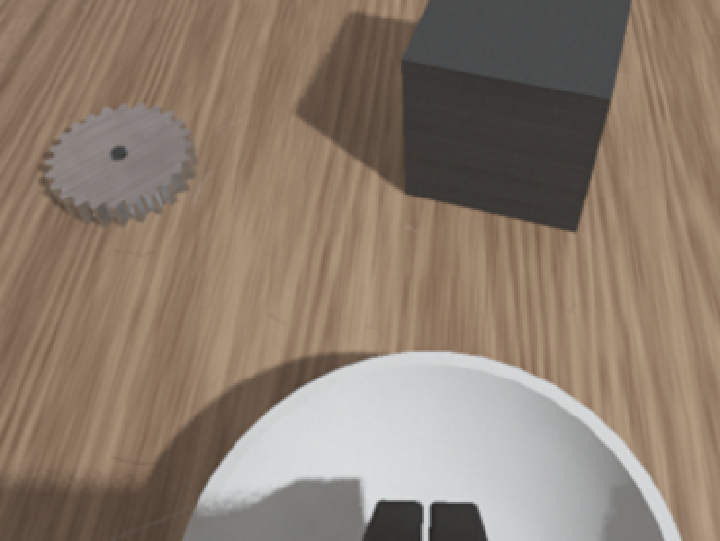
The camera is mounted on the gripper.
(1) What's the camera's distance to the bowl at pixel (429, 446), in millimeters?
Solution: about 174 mm
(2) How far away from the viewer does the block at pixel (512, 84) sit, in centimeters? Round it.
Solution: about 18 cm
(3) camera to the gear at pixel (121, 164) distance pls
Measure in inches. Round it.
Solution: about 9 in
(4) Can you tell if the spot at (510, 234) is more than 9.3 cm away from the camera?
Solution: yes
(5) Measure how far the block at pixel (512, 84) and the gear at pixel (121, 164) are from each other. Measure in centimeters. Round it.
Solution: about 12 cm
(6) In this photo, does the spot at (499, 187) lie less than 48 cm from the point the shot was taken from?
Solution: yes
